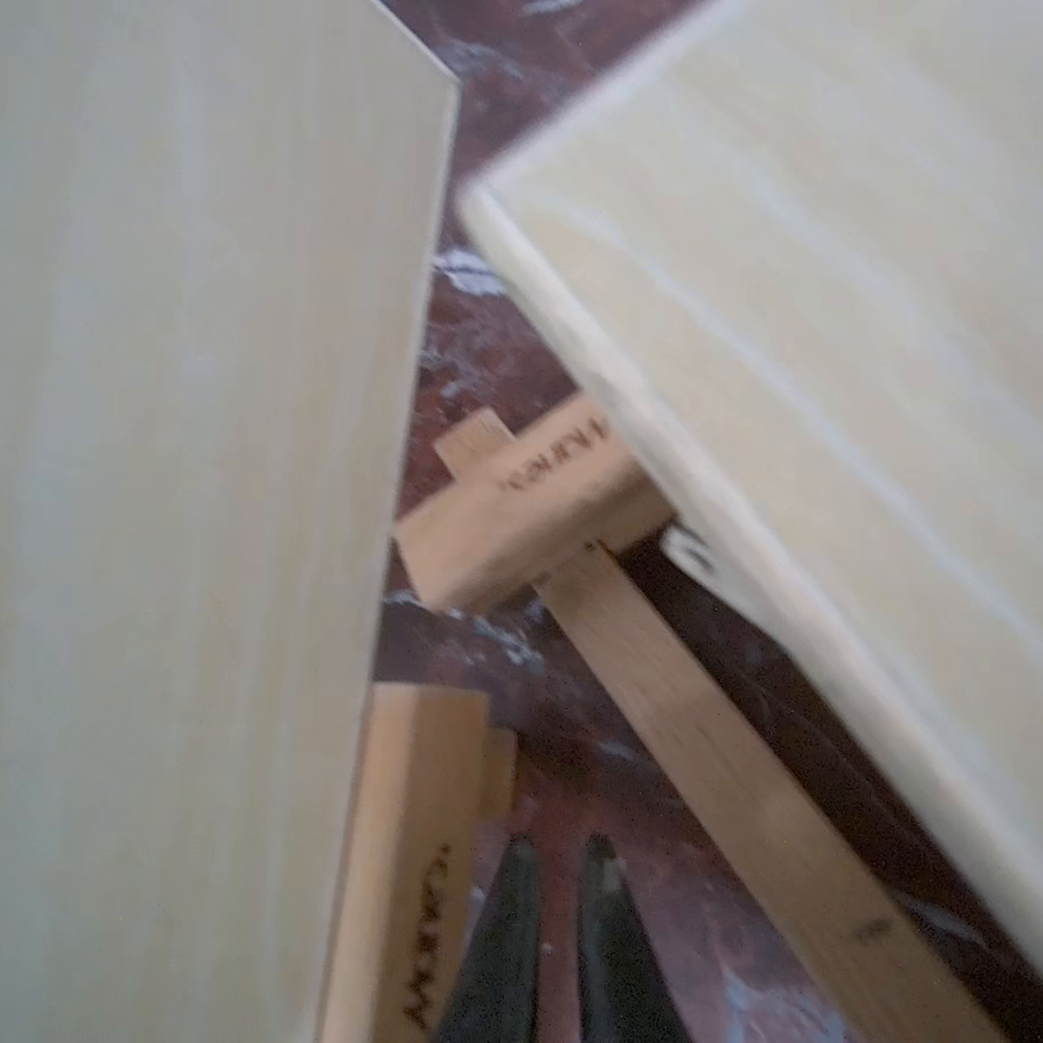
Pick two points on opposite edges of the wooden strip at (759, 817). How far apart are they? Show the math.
Actual size ~ 1.8 cm
Edges: (720, 849), (799, 786)
Size in the image = sqrt((799 - 720)**2 + (849 - 786)**2) = 101 px
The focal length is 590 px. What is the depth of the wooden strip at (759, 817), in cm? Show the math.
Distance from the camera = focal length * actual size / size in the image = 590 * 1.8 / 101 = 10.5 cm
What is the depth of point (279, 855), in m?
0.10
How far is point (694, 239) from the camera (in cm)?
6.3
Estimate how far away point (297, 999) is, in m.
0.10
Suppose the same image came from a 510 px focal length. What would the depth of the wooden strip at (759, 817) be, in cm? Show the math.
Distance from the camera = focal length * actual size / size in the image = 510 * 1.8 / 101 = 9.1 cm
